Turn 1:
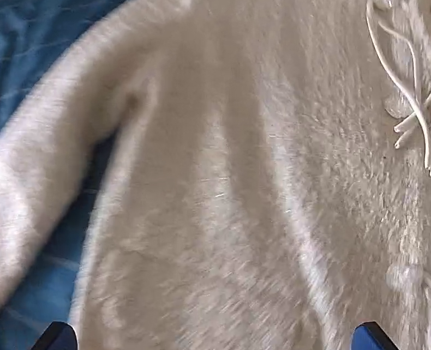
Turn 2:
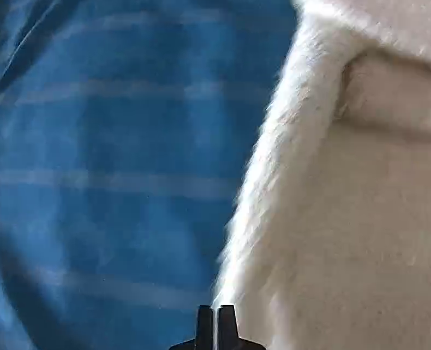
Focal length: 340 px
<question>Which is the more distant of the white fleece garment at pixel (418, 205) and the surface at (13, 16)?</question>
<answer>surface at (13, 16)</answer>
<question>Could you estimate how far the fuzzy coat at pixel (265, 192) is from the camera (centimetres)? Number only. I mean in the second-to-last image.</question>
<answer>20</answer>
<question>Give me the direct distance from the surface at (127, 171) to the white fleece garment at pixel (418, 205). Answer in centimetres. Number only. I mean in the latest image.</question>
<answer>16</answer>
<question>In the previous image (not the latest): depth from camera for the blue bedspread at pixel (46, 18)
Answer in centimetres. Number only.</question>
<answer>36</answer>
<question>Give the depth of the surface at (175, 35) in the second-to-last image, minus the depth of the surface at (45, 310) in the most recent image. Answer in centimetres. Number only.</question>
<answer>9</answer>
